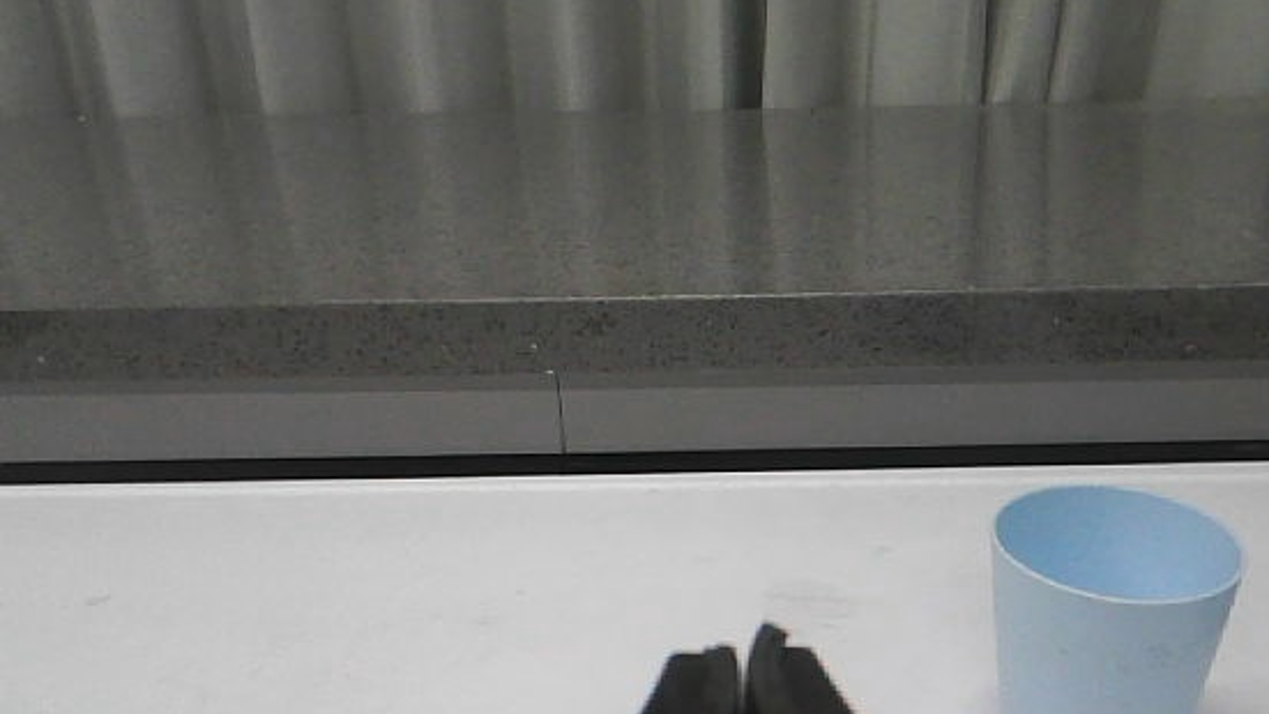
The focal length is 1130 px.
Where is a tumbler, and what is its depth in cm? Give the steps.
Position in the image: (1111, 634)
Edges: (996, 642), (1219, 642)
Apparent size = 1219 − 996 = 223 px
Physical size ≈ 6.6 cm
Distance from the camera = focal length × physical size / apparent size = 1130 × 6.6 / 223 = 33.4 cm
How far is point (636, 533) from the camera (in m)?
0.534
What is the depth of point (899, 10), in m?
1.094
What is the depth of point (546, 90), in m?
1.139
